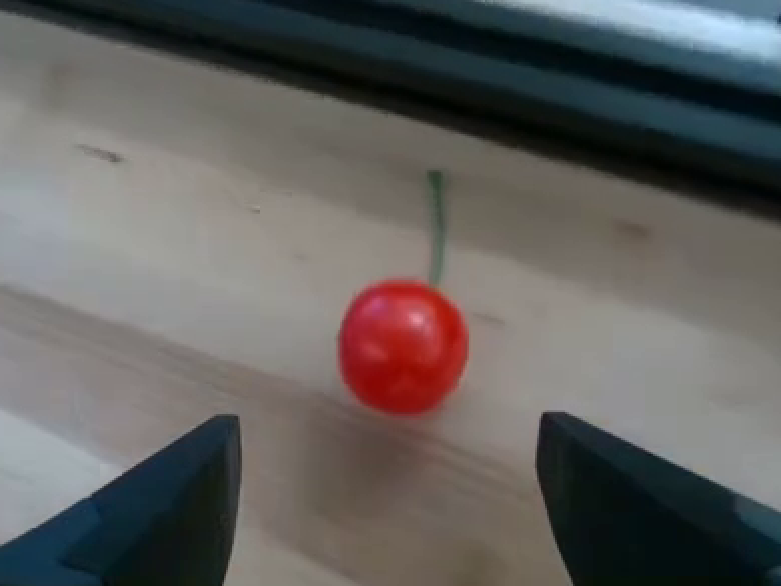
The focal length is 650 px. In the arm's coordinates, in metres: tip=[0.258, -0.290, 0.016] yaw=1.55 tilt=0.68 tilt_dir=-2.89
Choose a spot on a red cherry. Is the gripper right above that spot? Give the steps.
Red cherry: at (403, 345)
Where the gripper would land: (413, 455)
Offset right in the picture ~ 0.001 m
Offset up in the picture ~ 0.018 m
Picture right, in the arm's axes = (cos(yaw), sin(yaw)) = (cos(1.55), sin(1.55)) = (0.021, 1.000)
Picture up, in the arm's axes = (-sin(yaw), cos(yaw)) = (-1.000, 0.021)
Move = offset right * picture right + offset up * picture up = 0.001 * (0.021, 1.000) + 0.018 * (-1.000, 0.021) = (-0.018, 0.001) m
Target = tip + move = (0.258, -0.290) + (-0.018, 0.001) = (0.240, -0.289) m
Distance to move = sqrt((-0.018)**2 + 0.001**2) = 0.018 m
Lined up (within 0.02 m)? 0.018 < 0.02, so yes
